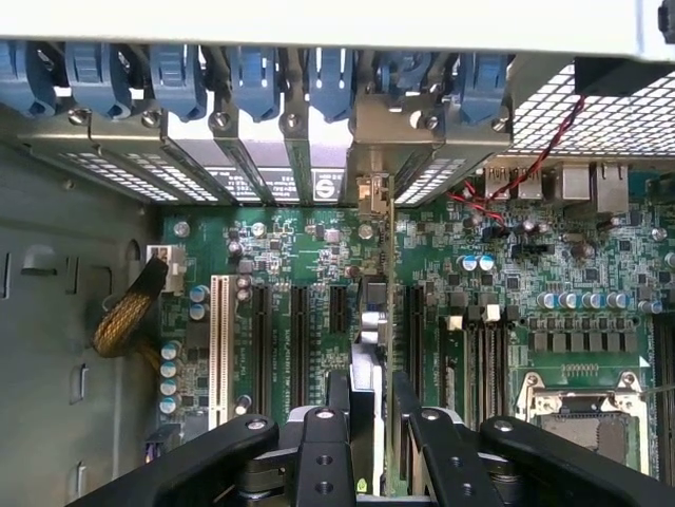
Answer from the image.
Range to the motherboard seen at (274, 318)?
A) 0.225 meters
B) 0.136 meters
A)
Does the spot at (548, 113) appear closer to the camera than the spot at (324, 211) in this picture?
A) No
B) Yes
B)
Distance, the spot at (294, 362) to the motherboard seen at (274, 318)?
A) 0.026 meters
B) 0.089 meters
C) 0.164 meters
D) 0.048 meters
A)
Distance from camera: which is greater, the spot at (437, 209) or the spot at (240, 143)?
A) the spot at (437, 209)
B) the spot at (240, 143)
A)
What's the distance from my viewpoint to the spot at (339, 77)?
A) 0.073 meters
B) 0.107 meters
B)
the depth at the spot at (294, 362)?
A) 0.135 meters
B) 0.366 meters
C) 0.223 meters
C)
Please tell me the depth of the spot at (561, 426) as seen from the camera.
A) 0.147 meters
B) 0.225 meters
B)
